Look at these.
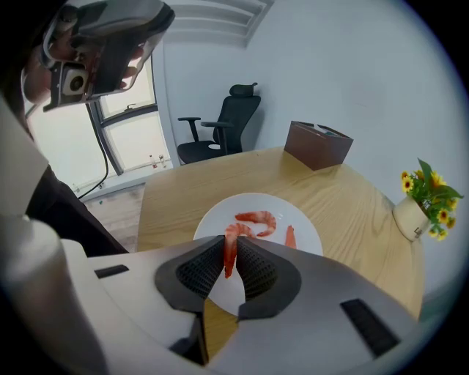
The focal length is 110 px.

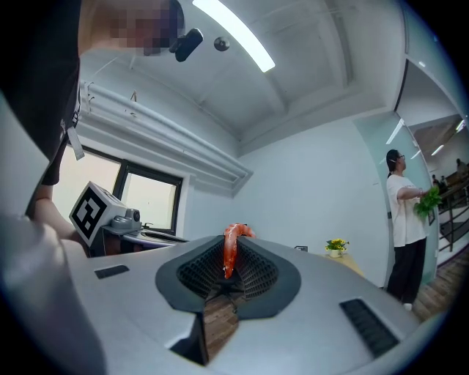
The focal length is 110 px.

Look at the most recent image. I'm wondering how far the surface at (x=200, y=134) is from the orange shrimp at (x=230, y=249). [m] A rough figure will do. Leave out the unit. 2.18
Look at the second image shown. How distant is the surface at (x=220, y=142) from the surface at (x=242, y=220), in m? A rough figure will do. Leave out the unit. 1.67
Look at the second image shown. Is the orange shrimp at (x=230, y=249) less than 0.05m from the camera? No.
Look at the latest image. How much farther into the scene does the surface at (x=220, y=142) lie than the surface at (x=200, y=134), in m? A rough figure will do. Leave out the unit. 0.35
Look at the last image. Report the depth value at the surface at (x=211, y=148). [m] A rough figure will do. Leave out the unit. 1.46
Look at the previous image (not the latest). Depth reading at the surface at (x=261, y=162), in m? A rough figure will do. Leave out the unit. 0.27
